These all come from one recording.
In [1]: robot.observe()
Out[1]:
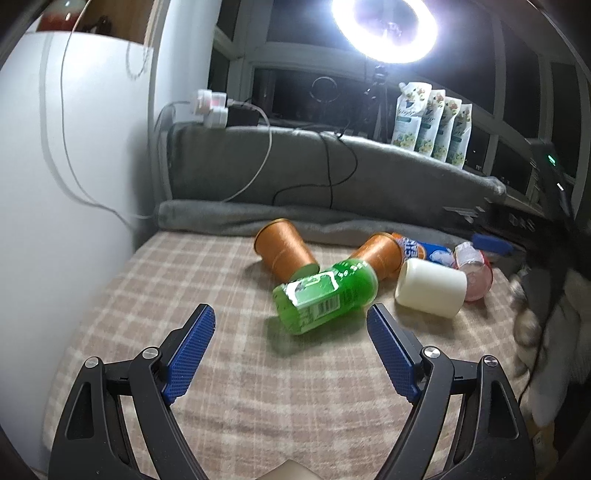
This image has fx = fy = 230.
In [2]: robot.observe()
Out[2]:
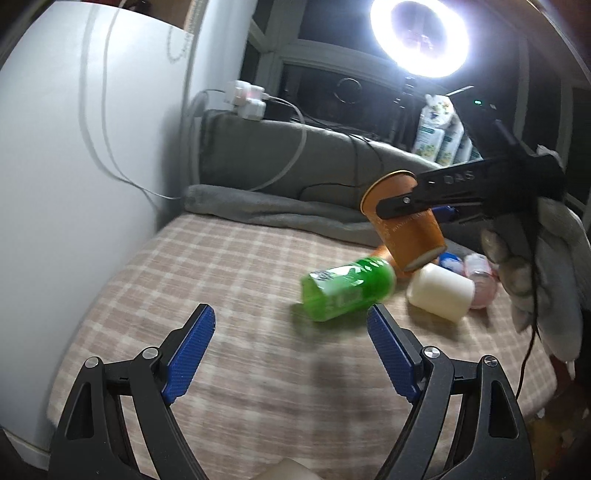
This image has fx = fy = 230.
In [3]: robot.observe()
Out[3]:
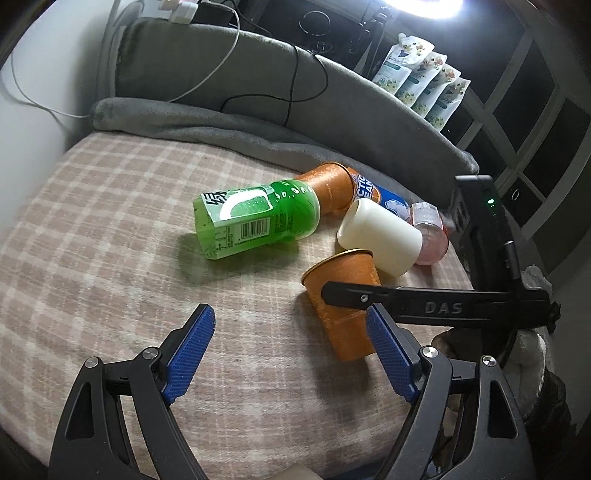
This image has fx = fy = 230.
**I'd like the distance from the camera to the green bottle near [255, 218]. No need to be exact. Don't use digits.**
Nineteen centimetres.

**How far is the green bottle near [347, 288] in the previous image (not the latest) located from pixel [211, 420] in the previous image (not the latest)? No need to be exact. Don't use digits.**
Twenty centimetres.

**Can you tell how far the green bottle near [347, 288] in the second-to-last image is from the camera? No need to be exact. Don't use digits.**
Twenty-five centimetres.

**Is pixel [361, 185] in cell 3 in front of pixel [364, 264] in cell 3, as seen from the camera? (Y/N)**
N.

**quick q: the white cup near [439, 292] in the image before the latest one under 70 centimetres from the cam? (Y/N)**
Y.

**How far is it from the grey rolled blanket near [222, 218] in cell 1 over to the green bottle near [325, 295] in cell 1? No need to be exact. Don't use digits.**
Twenty-six centimetres.

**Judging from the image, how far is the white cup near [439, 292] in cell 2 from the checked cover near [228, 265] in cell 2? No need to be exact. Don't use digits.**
Thirty-one centimetres.

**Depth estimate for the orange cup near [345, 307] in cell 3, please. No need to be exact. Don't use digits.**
Sixteen centimetres.

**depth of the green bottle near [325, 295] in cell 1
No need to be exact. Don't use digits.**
Twenty-three centimetres.

